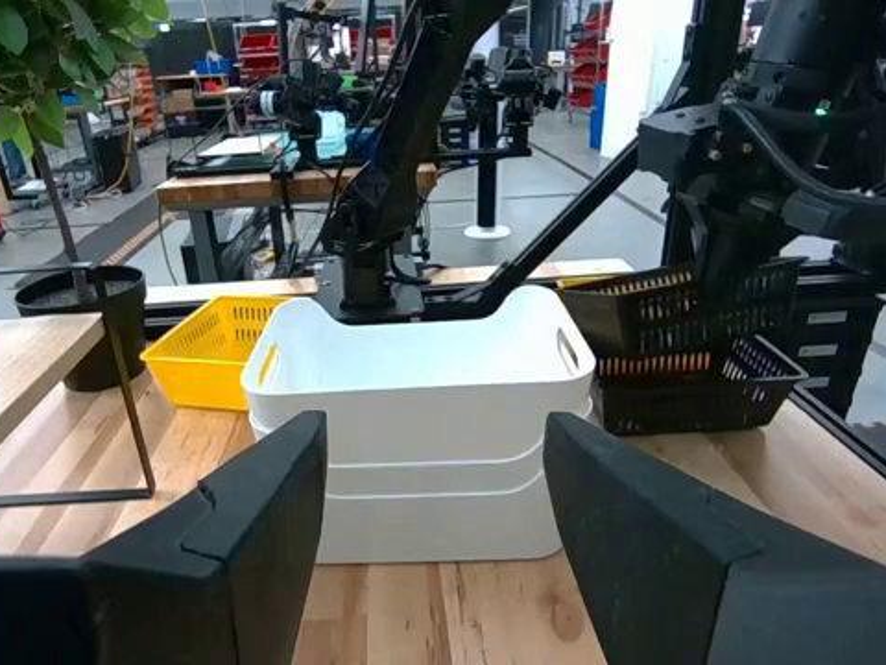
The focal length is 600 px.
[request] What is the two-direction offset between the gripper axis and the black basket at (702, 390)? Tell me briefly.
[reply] Shift 8.8 in right and 5.3 in down.
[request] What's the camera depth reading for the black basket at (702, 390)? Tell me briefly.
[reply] Approximately 17.7 in.
